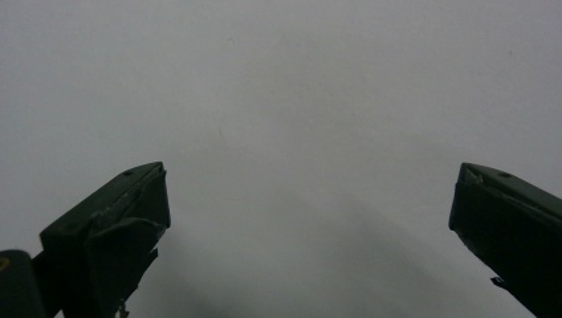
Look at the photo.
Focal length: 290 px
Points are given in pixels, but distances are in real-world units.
- What's the as-the-crow-flies distance from point [82, 145] to point [275, 277]?
- 123 mm.
- What is the depth value of point [82, 145]?
- 154 mm.
- Please tell me the depth of point [363, 285] as seen from the camera.
- 132 mm.
- Find the depth of point [444, 298].
- 130 mm.
